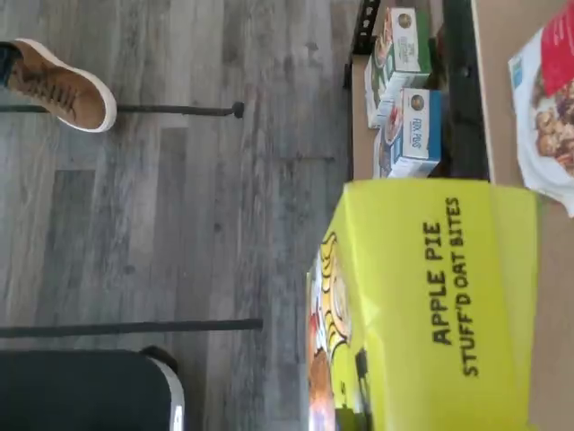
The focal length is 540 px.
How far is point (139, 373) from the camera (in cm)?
67.7
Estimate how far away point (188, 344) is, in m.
1.019
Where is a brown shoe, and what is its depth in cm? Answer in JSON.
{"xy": [63, 85], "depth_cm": 107.5}
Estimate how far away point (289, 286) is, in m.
1.056
